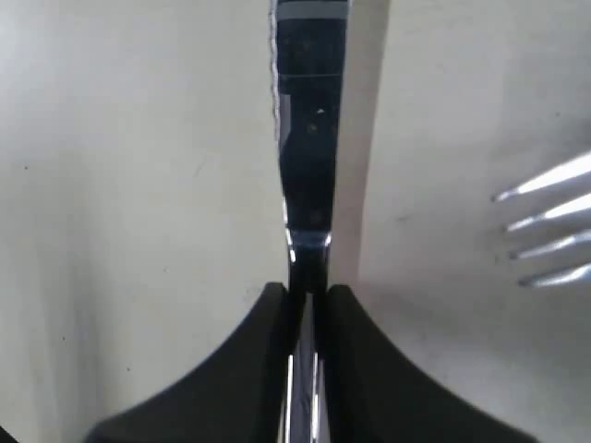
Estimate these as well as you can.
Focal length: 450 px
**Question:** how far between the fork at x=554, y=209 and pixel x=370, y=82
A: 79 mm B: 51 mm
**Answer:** B

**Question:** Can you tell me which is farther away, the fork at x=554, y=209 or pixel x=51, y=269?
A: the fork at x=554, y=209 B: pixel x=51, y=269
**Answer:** B

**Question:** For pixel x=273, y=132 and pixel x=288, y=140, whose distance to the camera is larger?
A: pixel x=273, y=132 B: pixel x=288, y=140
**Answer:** A

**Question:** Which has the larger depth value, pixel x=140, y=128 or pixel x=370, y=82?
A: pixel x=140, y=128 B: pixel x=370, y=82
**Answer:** A

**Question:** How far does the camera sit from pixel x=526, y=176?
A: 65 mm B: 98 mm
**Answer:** B

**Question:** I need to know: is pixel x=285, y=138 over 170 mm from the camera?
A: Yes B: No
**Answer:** B

